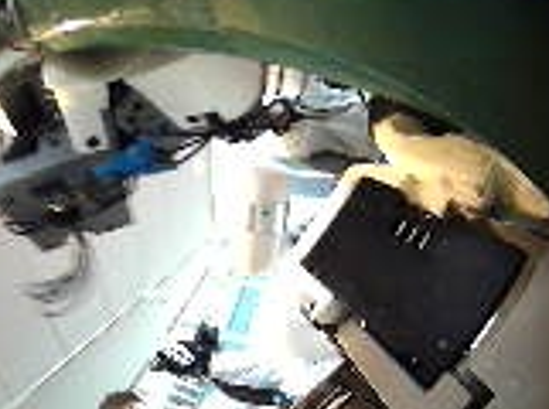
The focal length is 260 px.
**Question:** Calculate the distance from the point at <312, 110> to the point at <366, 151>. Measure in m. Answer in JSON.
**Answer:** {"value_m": 0.29}

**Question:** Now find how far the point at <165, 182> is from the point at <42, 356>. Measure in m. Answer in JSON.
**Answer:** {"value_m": 2.03}

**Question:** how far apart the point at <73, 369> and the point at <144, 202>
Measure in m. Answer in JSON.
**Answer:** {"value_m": 1.66}

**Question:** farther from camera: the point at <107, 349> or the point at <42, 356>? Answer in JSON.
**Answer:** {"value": "point at <107, 349>"}

